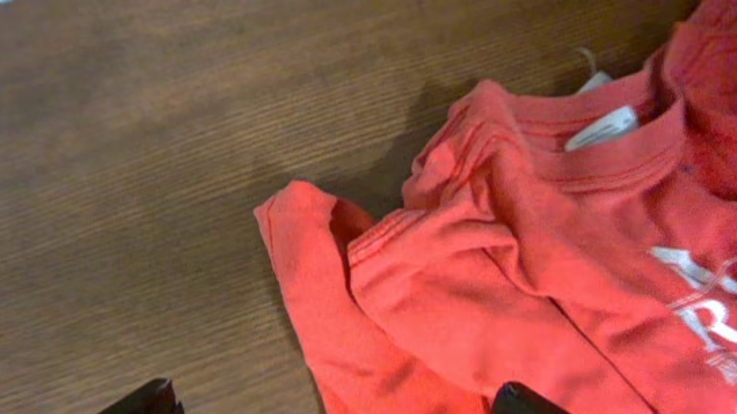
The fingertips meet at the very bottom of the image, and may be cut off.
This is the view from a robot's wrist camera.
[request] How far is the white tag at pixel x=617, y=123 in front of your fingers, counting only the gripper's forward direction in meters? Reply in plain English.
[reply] The approach-axis offset between the TCP and the white tag at pixel x=617, y=123 is 0.152 m.
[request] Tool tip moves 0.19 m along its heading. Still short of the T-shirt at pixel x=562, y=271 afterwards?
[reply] no
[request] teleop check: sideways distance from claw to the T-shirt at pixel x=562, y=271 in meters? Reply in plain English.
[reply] I need to move sideways to line up with the T-shirt at pixel x=562, y=271, and the move is 0.093 m to the right.
